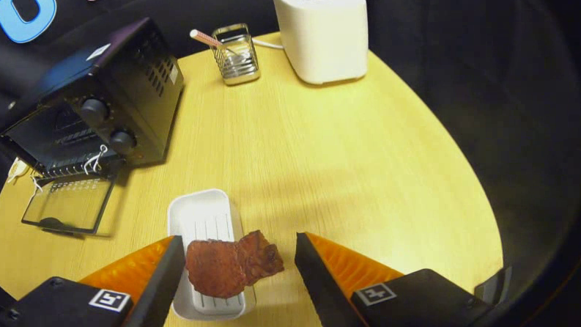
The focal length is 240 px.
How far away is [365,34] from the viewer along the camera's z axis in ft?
1.044

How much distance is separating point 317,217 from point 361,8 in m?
0.335

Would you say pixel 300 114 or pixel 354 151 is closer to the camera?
pixel 354 151

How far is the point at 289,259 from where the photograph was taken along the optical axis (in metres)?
0.230

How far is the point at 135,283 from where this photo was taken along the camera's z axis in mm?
78

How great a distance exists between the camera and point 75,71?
0.195 metres

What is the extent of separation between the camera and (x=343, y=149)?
0.305 meters

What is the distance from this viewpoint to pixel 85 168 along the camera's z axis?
0.262m

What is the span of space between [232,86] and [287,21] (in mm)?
178

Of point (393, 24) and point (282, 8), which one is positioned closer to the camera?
point (282, 8)

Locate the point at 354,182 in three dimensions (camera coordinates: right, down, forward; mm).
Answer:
(76, 27, 274)

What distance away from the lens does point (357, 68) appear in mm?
367

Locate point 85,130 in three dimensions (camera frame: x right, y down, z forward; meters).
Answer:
(-0.401, -0.069, 0.344)

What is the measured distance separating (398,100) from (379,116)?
6.1 cm

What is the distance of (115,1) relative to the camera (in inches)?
16.02

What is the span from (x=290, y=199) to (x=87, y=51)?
1.390ft

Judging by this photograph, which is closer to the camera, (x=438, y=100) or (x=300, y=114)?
(x=300, y=114)

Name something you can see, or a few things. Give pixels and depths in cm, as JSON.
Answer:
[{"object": "white tray", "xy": [203, 218], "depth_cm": 24.9}, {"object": "metal holder", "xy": [235, 54], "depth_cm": 39.1}, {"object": "white toaster", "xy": [322, 32], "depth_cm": 30.3}, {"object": "wooden table", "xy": [346, 163], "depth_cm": 29.2}]
